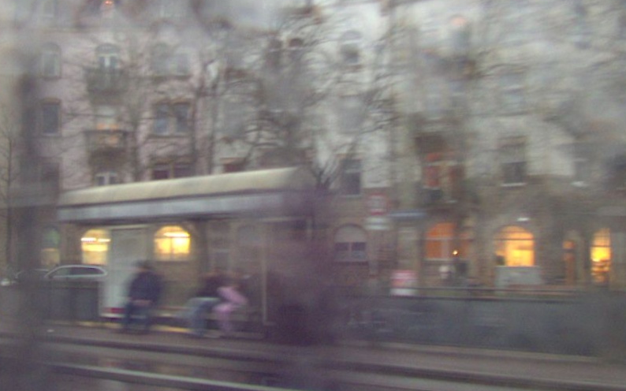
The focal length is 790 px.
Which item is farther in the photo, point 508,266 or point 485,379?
point 508,266

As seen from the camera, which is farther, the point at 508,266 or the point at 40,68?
the point at 508,266

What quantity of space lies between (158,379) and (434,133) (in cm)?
1827

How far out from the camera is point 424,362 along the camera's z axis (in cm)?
1097

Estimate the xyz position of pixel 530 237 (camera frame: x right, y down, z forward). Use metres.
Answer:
(10.45, 2.09, 41.28)

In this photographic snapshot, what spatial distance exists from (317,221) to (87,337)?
12.4 m

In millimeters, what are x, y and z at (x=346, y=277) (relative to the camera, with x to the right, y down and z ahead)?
(103, 258, 2598)

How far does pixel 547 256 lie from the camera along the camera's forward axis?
40.9 m

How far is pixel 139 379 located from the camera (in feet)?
47.1

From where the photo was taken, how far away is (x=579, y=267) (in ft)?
138

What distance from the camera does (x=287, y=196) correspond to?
2740mm

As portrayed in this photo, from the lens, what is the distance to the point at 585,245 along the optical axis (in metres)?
42.3

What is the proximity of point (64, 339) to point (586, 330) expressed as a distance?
8.62m

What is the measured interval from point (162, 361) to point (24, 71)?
972 cm

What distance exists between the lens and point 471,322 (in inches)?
473

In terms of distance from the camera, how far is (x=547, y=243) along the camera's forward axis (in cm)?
4094

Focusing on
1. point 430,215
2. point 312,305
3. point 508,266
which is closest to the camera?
point 312,305

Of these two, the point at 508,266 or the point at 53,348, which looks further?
the point at 508,266

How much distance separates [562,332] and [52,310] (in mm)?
10598

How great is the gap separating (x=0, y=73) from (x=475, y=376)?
819 centimetres

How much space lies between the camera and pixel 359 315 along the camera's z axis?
2.56 m

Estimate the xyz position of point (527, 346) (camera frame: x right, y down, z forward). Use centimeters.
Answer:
(293, 208, 1163)

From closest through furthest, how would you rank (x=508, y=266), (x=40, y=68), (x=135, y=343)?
(x=40, y=68)
(x=135, y=343)
(x=508, y=266)
